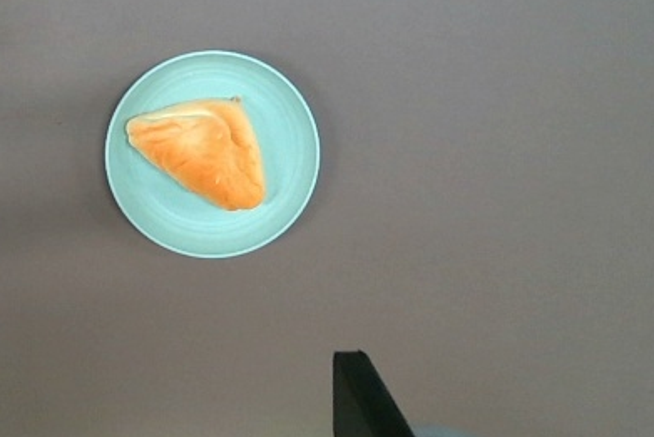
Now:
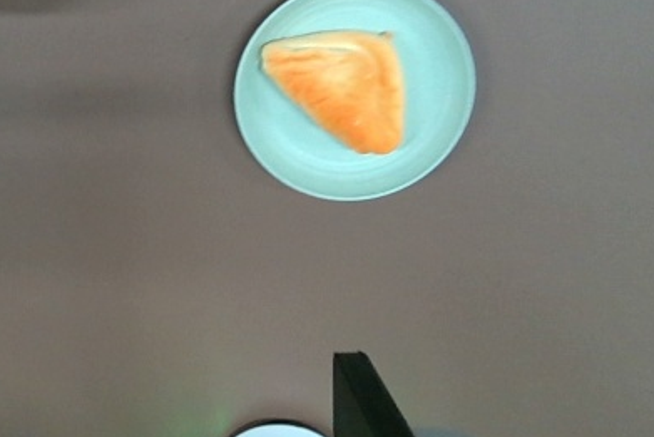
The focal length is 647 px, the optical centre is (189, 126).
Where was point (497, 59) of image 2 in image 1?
[338, 110]
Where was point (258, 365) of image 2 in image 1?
out of view
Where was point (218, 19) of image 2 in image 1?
[84, 102]
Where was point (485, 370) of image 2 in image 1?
hidden
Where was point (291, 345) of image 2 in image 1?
[202, 413]
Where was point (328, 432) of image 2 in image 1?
out of view
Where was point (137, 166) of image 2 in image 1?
[29, 249]
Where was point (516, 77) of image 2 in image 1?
[358, 125]
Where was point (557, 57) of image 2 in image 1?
[390, 103]
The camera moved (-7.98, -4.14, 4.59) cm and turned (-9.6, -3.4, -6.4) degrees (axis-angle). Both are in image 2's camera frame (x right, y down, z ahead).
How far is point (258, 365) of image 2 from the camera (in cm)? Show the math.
Same point in image 1: out of view, so can't triangulate
Estimated depth ≈ 69.1 cm
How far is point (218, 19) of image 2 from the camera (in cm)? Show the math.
Same point in image 1: (84, 102)
Lens distortion: small
With the camera's turn undone = (84, 102) rotated by (9.6, 3.4, 6.4) degrees = (131, -17)
Disparity in x = 131 - 218 = -87 px
Pixels from centre = 131 - 189 = -58 px
Depth = (focal length · move right - pixels from centre · move ahead) / disparity = (647 · (-7.98) - (-58) · 4.59) / (-87) = (-5163.06 - (-266.22)) / (-87) = -4896.84 / (-87) = 56.3 cm
